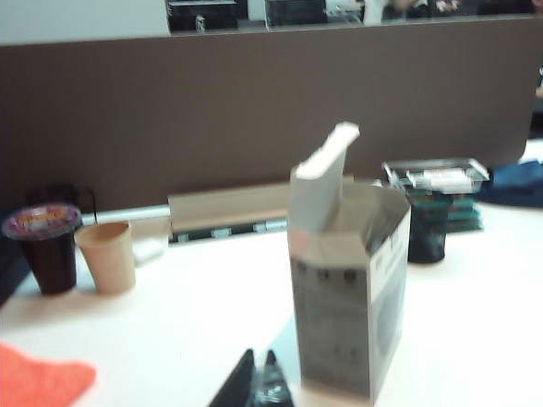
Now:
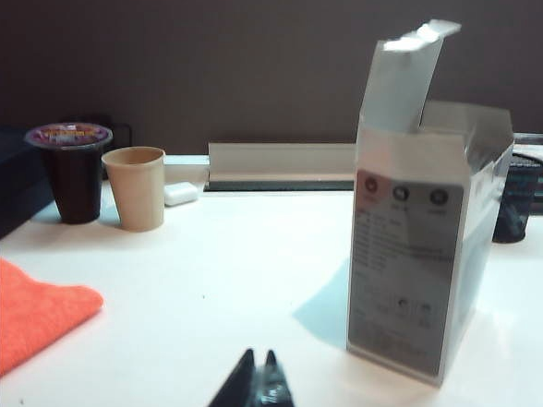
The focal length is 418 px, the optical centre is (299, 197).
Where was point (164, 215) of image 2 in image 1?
[136, 276]
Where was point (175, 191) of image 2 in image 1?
[143, 251]
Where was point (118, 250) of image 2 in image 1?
[99, 318]
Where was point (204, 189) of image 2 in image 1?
[168, 242]
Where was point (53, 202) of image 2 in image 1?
[30, 275]
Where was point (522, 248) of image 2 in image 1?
[442, 267]
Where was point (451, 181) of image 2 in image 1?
[356, 265]
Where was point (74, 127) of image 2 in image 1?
[44, 210]
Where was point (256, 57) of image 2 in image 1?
[202, 116]
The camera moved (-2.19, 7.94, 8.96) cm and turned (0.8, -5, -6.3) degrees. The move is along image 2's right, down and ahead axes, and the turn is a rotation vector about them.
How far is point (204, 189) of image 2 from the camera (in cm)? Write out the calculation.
In image 1: (168, 242)
Lens distortion: small
Corrected for the turn = (168, 242) rotated by (-0.8, 5, 6.3) degrees = (203, 234)
Disparity in y = 234 - 189 = 45 px
Pixels from centre = 234 - 197 = 37 px
Depth = (focal length * move down - pixels from centre * move ahead) / disparity = (418 * 7.94 - 37 * 8.96) / 45 = (3318.92 - 331.52) / 45 = 2987.4 / 45 = 66.4 cm
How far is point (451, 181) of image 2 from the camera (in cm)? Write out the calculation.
In image 1: (356, 265)
Lens distortion: small
Corrected for the turn = (356, 265) rotated by (-0.8, 5, 6.3) degrees = (385, 280)
Disparity in y = 280 - 181 = 99 px
Pixels from centre = 280 - 197 = 83 px
Depth = (focal length * move down - pixels from centre * move ahead) / disparity = (418 * 7.94 - 83 * 8.96) / 99 = (3318.92 - 743.68) / 99 = 2575.24 / 99 = 26.0 cm
